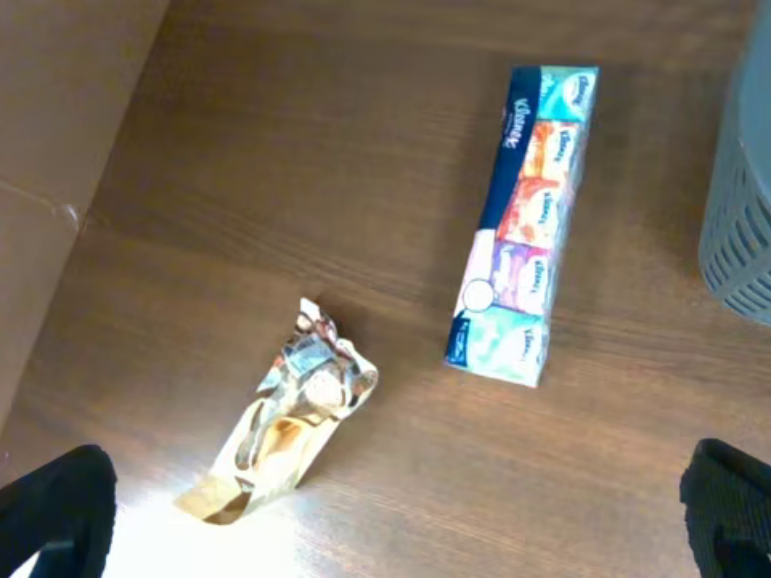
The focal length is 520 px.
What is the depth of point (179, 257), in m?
0.568
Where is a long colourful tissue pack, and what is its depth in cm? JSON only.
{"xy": [506, 294], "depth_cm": 40.8}
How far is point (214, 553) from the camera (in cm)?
48.3
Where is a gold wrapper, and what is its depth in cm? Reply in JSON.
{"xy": [317, 386], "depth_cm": 44.0}
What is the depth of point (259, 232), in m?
0.550
